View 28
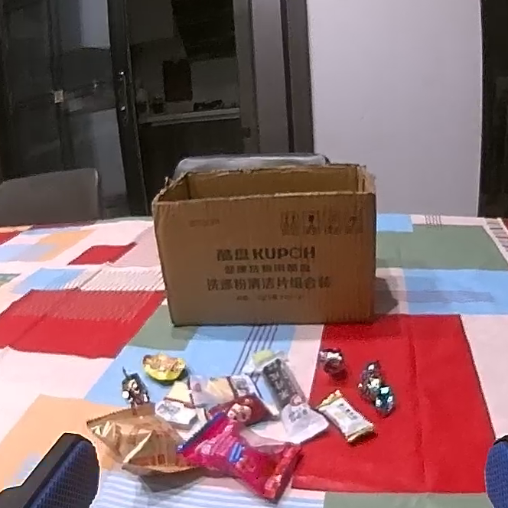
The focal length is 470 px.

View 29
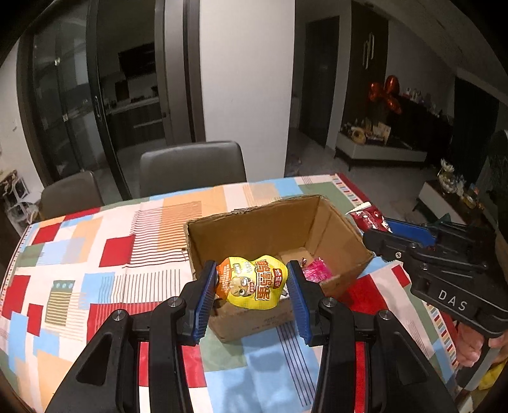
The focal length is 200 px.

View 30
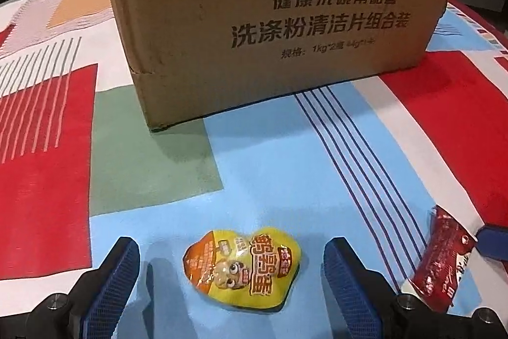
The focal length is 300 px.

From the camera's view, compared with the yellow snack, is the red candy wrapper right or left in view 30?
right
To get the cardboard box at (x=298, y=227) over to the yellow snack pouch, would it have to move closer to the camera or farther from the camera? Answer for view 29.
closer
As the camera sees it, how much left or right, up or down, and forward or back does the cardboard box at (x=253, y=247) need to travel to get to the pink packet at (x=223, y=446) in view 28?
left 0.3 in; down 6.2 in; back 6.4 in
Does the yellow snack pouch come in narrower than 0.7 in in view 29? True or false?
false
